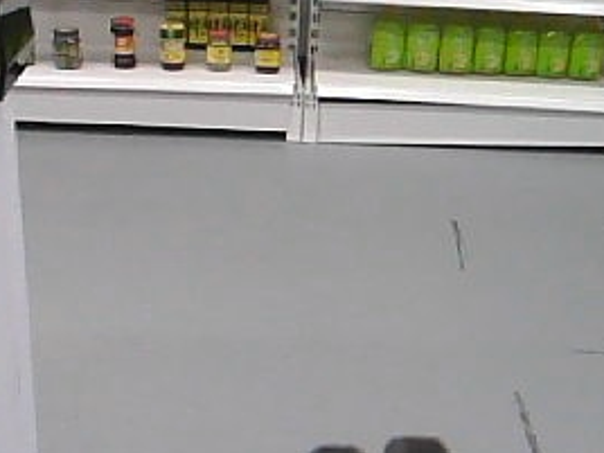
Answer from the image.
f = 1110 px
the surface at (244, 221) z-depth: 258 cm
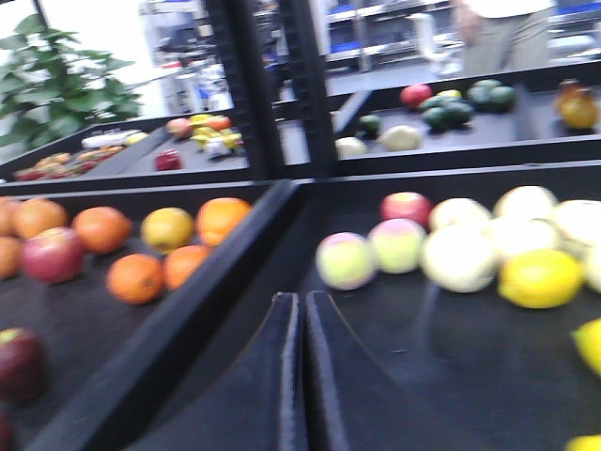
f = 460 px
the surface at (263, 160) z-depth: 92 cm
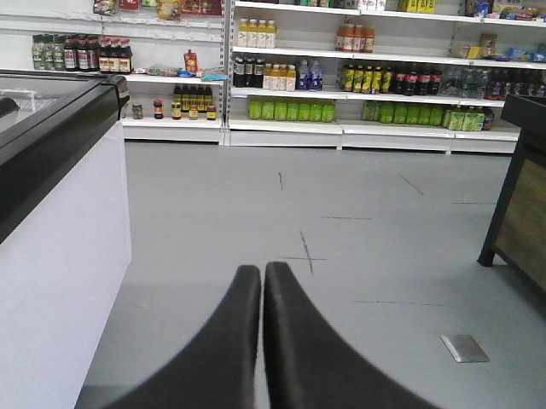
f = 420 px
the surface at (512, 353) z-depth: 141 cm
